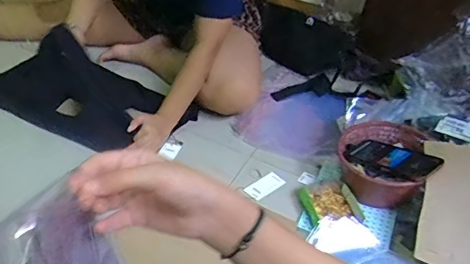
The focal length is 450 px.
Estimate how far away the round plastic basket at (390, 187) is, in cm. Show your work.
Edges: (341, 171), (429, 171)
Physical size ≈ 17.4 cm
Apparent size = 429 - 341 = 88 px
Distance = focal length * physical size / apparent size = 450 * 17.4 / 88 = 89.0 cm
